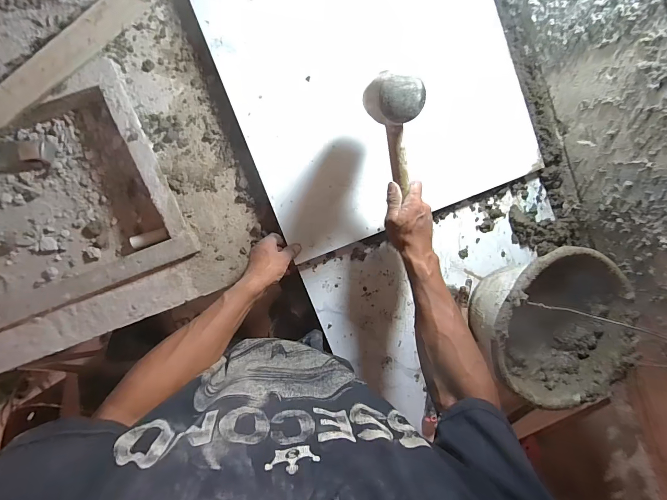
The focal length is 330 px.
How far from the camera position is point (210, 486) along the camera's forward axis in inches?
8.93

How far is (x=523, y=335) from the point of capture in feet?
2.10

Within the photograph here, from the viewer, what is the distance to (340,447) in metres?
0.28

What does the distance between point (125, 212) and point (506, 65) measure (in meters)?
0.74

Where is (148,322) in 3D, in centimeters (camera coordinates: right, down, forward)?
(-72.8, 28.4, 131.3)

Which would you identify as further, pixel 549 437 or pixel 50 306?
pixel 549 437

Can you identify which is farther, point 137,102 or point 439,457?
point 137,102

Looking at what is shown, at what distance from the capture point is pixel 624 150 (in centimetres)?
51.2

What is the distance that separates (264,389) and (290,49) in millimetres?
536

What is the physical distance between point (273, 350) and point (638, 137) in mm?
612

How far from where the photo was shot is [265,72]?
0.56m

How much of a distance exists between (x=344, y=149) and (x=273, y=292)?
0.60 meters

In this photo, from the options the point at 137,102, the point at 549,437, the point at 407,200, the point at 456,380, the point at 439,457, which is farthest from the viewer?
the point at 549,437

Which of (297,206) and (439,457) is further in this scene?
(297,206)

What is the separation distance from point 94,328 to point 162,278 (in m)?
0.14

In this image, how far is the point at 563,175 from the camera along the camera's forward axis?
0.63 metres

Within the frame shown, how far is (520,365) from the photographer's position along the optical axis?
0.55 m

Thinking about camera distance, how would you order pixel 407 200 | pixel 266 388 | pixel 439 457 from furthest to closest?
pixel 407 200 → pixel 266 388 → pixel 439 457

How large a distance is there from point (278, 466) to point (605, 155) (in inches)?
25.59

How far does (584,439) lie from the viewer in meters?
0.79

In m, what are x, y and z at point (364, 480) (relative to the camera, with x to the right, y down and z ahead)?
(0.023, 0.170, 0.246)

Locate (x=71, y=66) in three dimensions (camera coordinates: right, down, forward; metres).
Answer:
(-0.412, -0.288, 0.524)

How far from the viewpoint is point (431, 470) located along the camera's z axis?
270 millimetres
